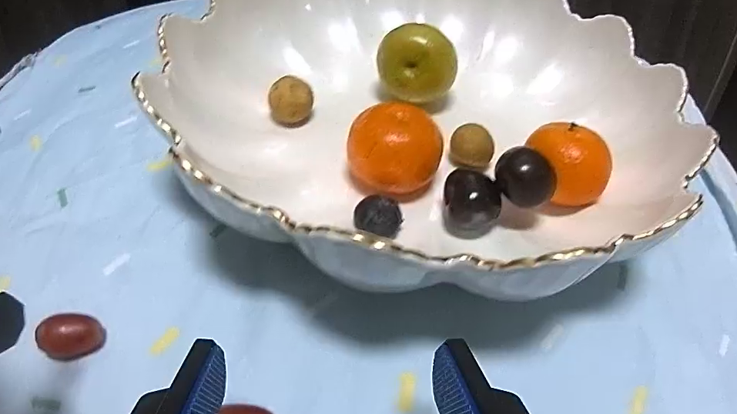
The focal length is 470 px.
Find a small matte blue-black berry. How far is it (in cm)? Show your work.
Location: (380, 216)
Edges: (355, 207), (401, 222)
Span in the image = √((401 − 355)² + (222 − 207)²) = 48 px
Real span ≈ 2.1 cm
Distance = focal length × real span / span in the image = 470 × 2.1 / 48 = 20.6 cm
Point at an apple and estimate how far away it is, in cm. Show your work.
Location: (418, 64)
Edges: (376, 63), (457, 63)
Span in the image = 457 − 376 = 81 px
Real span ≈ 4.5 cm
Distance = focal length × real span / span in the image = 470 × 4.5 / 81 = 26.1 cm
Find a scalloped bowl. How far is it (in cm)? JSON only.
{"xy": [534, 64], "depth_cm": 28.5}
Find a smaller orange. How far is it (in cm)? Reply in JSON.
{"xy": [581, 158], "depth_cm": 19.4}
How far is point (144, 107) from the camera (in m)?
0.18
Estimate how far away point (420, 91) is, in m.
0.26
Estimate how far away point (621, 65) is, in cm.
23.9
